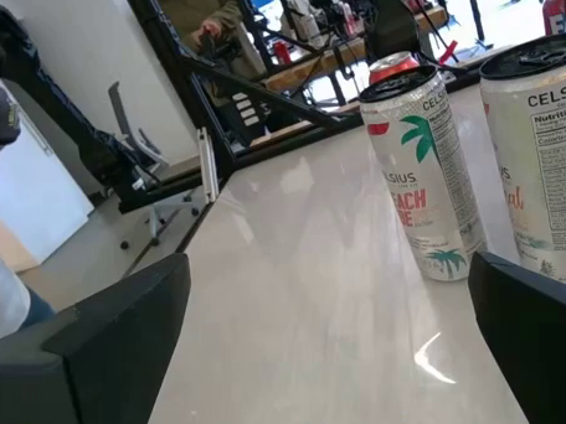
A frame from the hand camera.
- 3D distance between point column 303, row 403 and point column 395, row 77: 9 in
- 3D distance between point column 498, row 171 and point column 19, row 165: 143 in
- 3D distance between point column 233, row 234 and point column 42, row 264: 131 in
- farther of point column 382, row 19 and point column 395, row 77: Point column 382, row 19
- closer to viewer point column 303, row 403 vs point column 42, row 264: Point column 303, row 403
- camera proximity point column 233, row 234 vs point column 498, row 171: Point column 498, row 171
